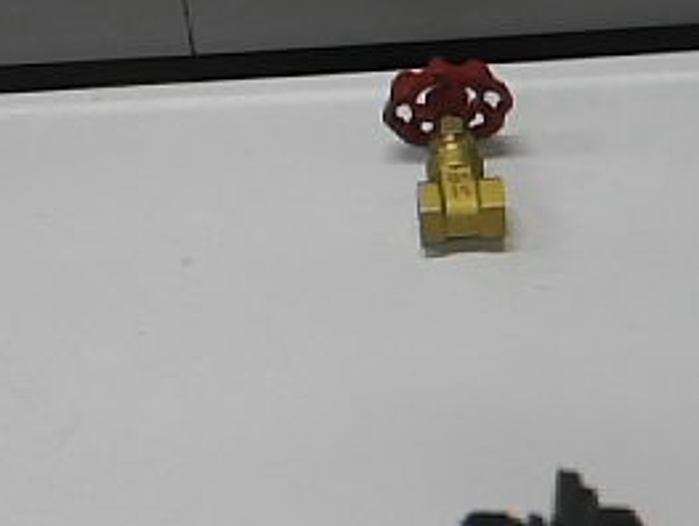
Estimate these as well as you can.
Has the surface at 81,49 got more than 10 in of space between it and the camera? Yes.
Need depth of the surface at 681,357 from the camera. Approx. 0.459 m.
